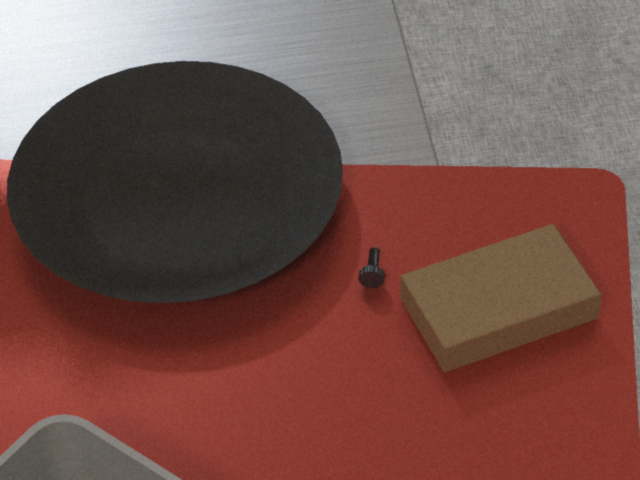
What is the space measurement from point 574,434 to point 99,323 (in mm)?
264

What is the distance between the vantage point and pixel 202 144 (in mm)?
1242

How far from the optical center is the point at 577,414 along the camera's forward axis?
1104 mm

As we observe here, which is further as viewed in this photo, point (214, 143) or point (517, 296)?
point (214, 143)

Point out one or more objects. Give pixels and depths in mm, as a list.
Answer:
- plate [174,181]: 1222 mm

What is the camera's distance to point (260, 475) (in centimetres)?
108.5

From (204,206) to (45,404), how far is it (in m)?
0.158

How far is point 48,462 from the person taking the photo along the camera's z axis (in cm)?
103.7

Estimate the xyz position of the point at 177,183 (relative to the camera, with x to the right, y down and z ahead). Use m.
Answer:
(-0.082, -0.032, 1.221)

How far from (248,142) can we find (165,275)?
113mm

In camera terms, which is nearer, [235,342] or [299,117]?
[235,342]

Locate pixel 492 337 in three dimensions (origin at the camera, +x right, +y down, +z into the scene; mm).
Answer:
(91, 51, 1120)

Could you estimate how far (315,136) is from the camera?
4.010 feet

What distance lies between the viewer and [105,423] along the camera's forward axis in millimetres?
1111

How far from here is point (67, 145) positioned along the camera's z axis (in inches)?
48.53

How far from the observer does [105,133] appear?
124.4cm

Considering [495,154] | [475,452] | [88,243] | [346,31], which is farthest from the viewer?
[495,154]
